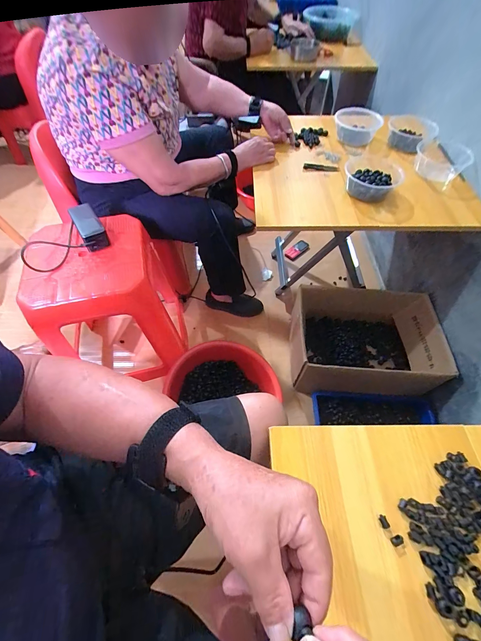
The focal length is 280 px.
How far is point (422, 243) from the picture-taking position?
1.001 m

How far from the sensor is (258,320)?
1149mm

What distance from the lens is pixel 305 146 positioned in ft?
3.049

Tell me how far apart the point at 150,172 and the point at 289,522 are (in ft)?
2.770

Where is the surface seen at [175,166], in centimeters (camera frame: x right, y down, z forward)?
(-17.3, -40.8, 75.2)

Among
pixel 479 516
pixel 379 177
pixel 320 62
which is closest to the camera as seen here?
pixel 479 516

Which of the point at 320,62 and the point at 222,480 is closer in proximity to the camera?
the point at 222,480

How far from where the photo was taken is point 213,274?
1.053m

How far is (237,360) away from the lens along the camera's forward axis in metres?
0.958

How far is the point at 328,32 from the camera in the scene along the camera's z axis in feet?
4.761

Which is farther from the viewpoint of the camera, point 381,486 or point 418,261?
point 418,261

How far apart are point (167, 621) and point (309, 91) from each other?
232.1 cm

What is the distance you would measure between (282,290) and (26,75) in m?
1.778

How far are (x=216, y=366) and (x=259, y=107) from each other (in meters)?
0.833

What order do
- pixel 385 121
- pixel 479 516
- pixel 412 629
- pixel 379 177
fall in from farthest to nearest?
pixel 385 121 → pixel 379 177 → pixel 479 516 → pixel 412 629

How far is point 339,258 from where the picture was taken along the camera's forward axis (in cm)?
127.7

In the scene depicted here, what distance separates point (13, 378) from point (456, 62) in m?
1.384

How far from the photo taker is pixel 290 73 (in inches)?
61.64

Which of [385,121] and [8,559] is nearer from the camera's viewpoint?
[8,559]

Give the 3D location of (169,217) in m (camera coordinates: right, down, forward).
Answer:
(-0.222, -0.320, 0.883)

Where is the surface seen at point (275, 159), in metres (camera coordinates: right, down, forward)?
(0.109, -0.498, 0.878)

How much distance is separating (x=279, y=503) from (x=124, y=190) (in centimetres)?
90.9

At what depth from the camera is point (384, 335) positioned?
106.6 cm
